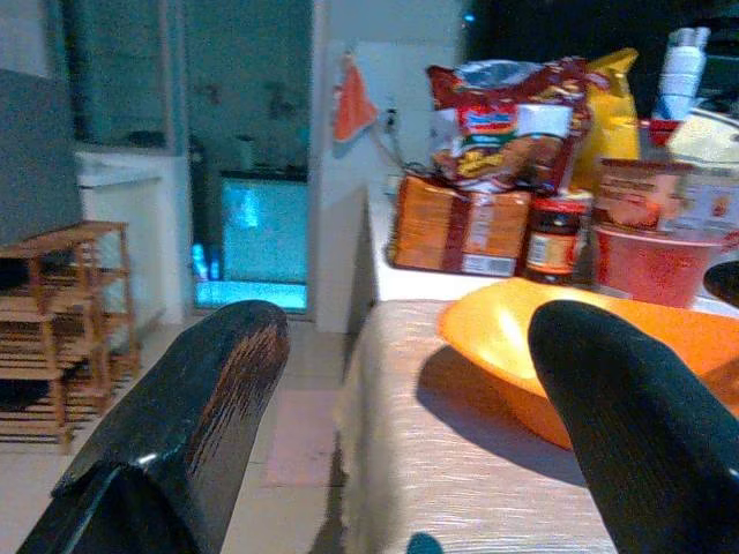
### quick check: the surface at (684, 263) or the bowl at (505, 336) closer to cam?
bowl at (505, 336)

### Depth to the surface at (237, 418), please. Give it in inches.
2.9

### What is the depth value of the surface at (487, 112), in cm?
55.6

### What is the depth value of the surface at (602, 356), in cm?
7.7

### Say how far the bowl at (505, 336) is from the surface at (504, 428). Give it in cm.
8.5

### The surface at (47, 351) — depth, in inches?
45.9

